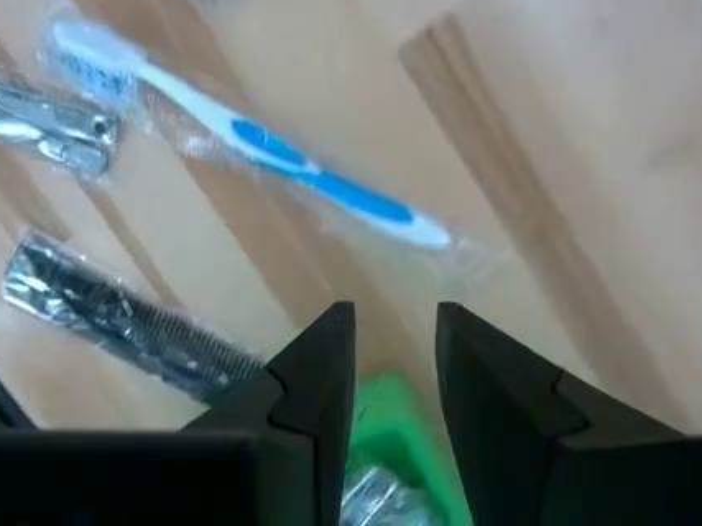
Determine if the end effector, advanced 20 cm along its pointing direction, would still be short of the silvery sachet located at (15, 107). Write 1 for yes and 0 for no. 0
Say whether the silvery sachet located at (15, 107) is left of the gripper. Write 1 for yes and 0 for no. 1
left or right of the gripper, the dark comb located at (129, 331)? The dark comb located at (129, 331)? left.
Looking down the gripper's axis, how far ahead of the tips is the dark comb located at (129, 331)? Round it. 4 in along the approach axis.
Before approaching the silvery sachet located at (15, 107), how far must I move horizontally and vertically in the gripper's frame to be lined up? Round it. The gripper should go 5 in to the left and 1 in up.
